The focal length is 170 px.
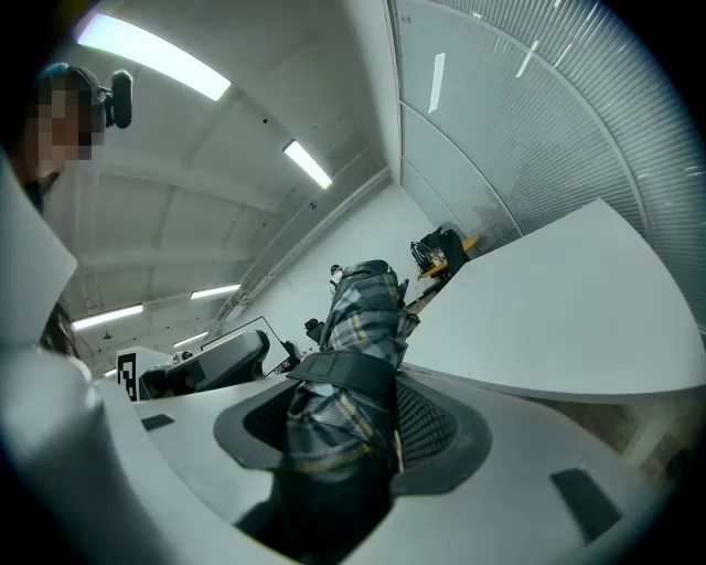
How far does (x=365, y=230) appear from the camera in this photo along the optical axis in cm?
368.4

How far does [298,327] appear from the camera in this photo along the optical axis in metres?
4.587

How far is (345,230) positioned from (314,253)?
0.990m

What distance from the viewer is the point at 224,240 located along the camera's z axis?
305.1cm

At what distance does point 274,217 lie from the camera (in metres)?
3.570

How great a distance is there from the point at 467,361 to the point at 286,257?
398.8 centimetres

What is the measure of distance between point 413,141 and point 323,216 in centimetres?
263.8

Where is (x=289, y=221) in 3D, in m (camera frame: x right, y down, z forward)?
(-1.282, -1.315, 3.085)

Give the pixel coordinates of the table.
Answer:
(551, 310)

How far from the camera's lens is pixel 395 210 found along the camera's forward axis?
340.5 centimetres

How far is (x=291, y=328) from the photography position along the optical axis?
4666mm

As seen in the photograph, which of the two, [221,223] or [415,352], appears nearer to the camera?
[415,352]

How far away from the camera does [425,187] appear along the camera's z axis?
225.6 cm

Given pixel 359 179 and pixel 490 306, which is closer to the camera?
pixel 490 306

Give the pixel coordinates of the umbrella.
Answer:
(365,321)

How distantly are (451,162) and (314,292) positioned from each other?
12.617 feet

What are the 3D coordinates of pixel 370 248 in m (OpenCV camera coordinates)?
(0.372, -0.866, 3.718)

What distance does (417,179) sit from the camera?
229.5cm

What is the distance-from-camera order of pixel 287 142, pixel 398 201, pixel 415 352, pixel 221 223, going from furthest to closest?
pixel 398 201 > pixel 221 223 > pixel 287 142 > pixel 415 352
